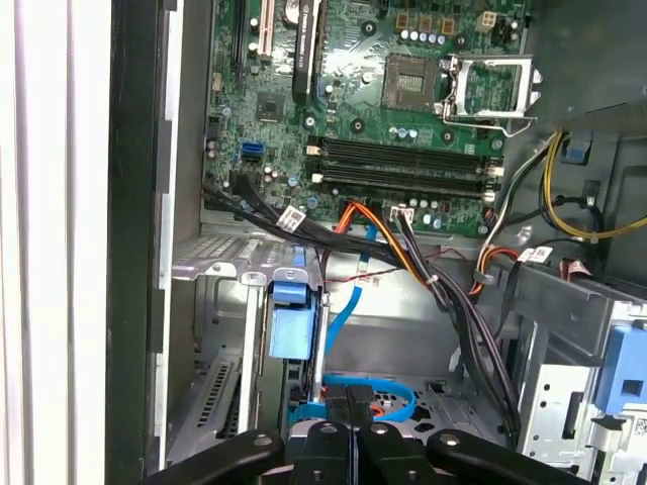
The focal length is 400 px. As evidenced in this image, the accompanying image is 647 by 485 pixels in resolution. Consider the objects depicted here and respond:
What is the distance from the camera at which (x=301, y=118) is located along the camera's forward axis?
0.323 m

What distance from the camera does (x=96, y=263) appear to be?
0.177 metres

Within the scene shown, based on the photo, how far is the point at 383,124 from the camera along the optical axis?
12.89 inches

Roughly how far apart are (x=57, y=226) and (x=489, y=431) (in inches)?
12.99

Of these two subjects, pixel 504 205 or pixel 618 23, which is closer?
pixel 618 23

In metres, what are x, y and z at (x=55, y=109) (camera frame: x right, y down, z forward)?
(-0.111, -0.058, 0.165)

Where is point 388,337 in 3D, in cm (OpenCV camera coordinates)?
(6.3, 8.5, 37.9)

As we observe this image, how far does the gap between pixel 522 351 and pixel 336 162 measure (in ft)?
0.656

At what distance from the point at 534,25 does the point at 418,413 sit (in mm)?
333

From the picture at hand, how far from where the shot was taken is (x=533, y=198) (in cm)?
35.4

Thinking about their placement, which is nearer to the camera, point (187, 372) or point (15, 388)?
point (15, 388)

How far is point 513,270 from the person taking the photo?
0.951 ft

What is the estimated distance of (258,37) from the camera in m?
0.304

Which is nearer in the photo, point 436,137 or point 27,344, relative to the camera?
point 27,344

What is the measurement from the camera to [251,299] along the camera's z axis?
20.4 centimetres

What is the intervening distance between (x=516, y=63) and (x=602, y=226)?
16.7 cm

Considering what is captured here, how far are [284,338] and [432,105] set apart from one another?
229mm

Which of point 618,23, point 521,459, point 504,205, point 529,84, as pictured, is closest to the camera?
point 521,459

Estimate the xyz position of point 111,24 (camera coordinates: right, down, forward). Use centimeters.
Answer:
(-8.5, -9.1, 16.1)

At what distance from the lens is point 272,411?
0.217 meters

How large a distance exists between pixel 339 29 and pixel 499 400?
0.963 feet

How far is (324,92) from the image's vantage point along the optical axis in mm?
320

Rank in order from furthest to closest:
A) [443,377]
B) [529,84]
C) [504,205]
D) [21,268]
[443,377], [504,205], [529,84], [21,268]
